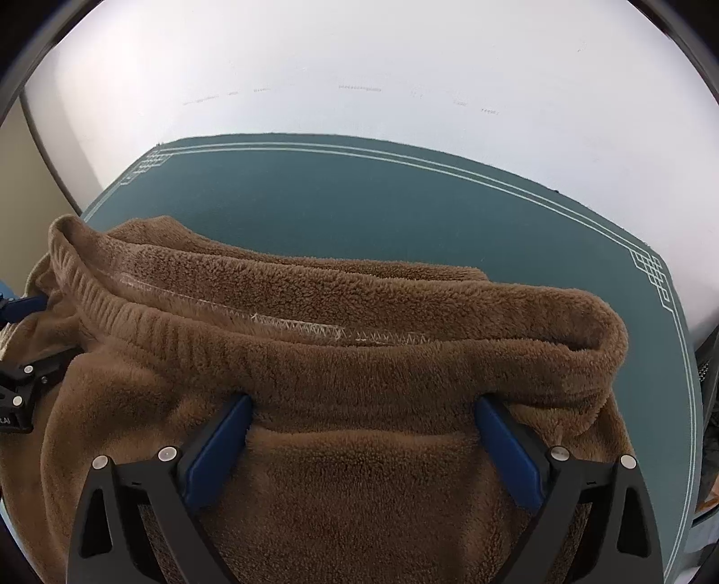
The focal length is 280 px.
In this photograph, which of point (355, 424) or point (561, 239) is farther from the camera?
point (561, 239)

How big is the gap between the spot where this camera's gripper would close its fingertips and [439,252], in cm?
13.8

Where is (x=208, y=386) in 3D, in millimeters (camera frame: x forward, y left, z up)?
(108, 68, -33)

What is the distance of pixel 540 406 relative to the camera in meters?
0.096

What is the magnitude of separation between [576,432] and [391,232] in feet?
0.647

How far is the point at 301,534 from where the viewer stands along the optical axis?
8.2cm

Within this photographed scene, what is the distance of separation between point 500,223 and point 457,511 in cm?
24.9

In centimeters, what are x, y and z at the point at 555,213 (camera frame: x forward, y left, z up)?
(26.4, -23.7, 11.9)

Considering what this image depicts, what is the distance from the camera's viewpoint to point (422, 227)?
0.760 feet

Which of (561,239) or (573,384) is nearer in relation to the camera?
(573,384)

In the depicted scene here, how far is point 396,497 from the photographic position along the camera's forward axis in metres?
0.091

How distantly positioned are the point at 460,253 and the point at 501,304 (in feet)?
0.414

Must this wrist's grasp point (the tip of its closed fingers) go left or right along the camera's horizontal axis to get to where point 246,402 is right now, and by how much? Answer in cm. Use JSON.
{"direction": "left", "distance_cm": 4.9}

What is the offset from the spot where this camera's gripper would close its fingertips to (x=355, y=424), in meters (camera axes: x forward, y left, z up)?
(-0.022, 0.003, -0.009)

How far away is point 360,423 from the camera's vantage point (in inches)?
4.21

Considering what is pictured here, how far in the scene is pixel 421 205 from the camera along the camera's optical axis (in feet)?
0.812

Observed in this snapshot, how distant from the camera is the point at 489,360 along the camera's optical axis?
0.329ft

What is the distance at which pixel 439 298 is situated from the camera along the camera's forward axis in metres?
0.110

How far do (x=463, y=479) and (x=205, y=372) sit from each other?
11.8 centimetres

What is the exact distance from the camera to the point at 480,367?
0.333ft

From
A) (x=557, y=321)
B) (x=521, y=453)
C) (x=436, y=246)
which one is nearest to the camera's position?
(x=521, y=453)

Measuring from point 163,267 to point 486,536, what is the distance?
0.201 metres

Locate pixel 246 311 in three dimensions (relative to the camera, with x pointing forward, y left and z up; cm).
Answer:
(12.0, 5.2, 0.0)

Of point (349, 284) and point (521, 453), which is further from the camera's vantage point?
point (349, 284)

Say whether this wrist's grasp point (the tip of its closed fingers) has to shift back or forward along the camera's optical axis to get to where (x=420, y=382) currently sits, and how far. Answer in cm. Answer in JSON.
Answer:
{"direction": "back", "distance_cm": 2.5}

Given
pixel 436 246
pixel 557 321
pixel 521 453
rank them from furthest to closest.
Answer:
pixel 436 246
pixel 557 321
pixel 521 453

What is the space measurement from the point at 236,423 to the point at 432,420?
0.079m
